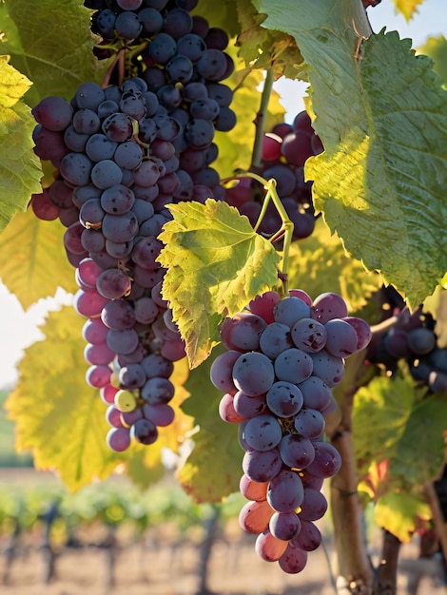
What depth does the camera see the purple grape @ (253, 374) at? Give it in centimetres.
It's 45.8 cm away.
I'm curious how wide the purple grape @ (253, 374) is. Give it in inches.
roughly 0.7 in
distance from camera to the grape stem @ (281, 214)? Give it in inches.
19.7 in.
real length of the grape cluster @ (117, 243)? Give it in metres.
Around 0.158 m long.
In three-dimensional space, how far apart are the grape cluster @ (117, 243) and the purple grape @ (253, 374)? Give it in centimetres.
The distance is about 9.1 cm.
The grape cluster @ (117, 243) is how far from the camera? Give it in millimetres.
Roughly 505 mm.
